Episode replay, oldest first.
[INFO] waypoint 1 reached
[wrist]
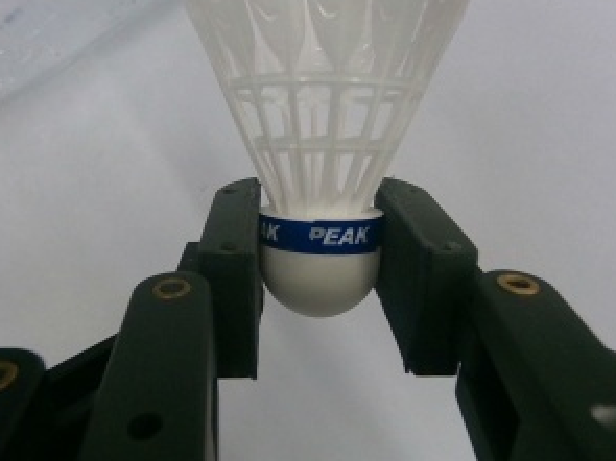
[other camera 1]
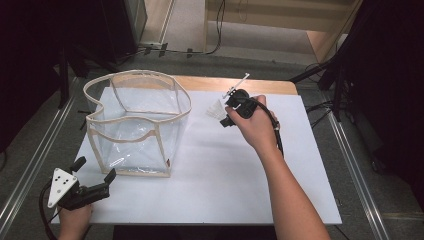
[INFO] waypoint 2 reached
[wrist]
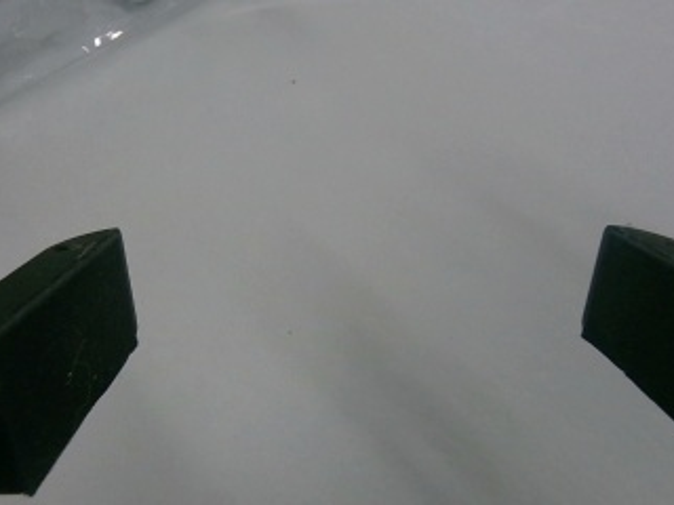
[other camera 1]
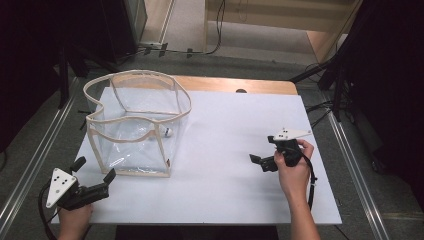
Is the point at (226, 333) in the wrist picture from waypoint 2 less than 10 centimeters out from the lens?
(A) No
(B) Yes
(A) No
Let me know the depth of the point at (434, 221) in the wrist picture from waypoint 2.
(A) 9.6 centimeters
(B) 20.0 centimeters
(B) 20.0 centimeters
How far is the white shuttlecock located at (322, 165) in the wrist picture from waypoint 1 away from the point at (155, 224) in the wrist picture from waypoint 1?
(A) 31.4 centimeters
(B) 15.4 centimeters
(B) 15.4 centimeters
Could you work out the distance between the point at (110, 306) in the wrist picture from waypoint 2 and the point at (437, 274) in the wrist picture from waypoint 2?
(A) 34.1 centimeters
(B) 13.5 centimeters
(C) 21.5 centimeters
(B) 13.5 centimeters
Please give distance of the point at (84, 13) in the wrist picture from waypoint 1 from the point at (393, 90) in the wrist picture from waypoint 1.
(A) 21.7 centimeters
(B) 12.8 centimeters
(A) 21.7 centimeters
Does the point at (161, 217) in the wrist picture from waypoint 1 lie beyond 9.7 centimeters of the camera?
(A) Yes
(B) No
(A) Yes
